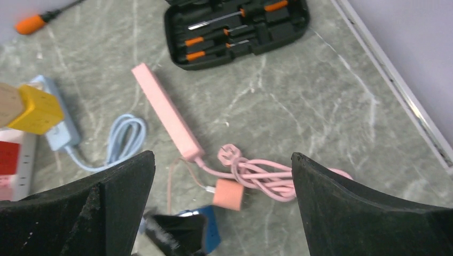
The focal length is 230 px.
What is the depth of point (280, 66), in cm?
40.5
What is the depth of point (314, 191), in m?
0.105
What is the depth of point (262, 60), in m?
0.415
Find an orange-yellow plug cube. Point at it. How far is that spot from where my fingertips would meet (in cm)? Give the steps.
Where the fingertips would meet: pixel (221, 156), depth ≈ 14.9 cm
Orange-yellow plug cube: pixel (41, 117), depth ≈ 40.3 cm
Forward = object depth - fingertip depth = 40.3 - 14.9 = 25.4 cm
Right of the fingertips ≈ -32.6 cm
Down from the fingertips ≈ -3.6 cm
Distance = sqrt(forward^2 + right^2 + down^2) = sqrt(25.4^2 + (-32.6)^2 + (-3.6)^2) = 41.5 cm
